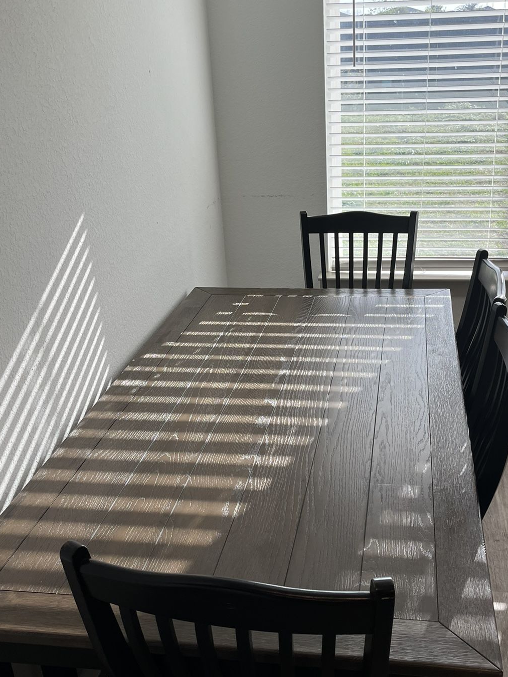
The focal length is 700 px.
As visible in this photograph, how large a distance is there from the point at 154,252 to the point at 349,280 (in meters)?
0.83

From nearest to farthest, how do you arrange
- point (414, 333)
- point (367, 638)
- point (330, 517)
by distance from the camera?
point (367, 638)
point (330, 517)
point (414, 333)

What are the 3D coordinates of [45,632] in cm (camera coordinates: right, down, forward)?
(-33, 46, 112)

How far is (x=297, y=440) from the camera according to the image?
1594 millimetres

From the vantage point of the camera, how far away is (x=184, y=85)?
2697 millimetres

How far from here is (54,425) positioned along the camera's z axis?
1.69m

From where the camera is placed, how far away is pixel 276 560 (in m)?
1.21

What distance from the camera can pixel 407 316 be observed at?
7.47 feet

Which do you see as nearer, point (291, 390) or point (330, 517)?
point (330, 517)

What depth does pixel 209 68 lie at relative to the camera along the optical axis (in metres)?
3.02

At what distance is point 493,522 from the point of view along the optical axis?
2389 millimetres

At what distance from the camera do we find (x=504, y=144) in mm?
2946

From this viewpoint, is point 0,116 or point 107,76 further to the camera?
point 107,76

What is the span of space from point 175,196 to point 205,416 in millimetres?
1135

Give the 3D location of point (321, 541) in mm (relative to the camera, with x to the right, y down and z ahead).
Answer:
(121, 365, 1246)

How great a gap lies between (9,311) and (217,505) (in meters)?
0.61

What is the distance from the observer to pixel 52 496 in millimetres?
1474

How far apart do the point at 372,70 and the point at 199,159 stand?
837 millimetres

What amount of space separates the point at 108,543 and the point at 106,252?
94cm

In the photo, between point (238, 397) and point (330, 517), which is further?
point (238, 397)

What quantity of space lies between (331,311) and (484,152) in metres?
1.18

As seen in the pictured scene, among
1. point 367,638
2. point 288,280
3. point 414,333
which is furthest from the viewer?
point 288,280

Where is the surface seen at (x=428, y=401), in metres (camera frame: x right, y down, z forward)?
(0.43, 0.16, 1.72)
